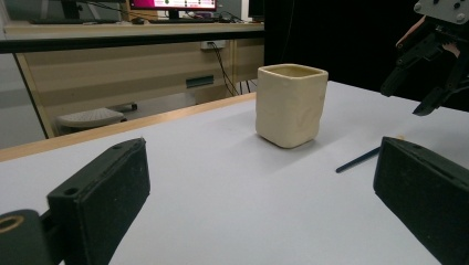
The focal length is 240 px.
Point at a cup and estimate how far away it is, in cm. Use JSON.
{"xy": [290, 105], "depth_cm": 31.7}
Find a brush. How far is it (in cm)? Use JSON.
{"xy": [358, 160], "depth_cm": 32.7}
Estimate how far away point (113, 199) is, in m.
0.070
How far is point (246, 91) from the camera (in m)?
1.951
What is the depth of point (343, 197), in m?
0.262
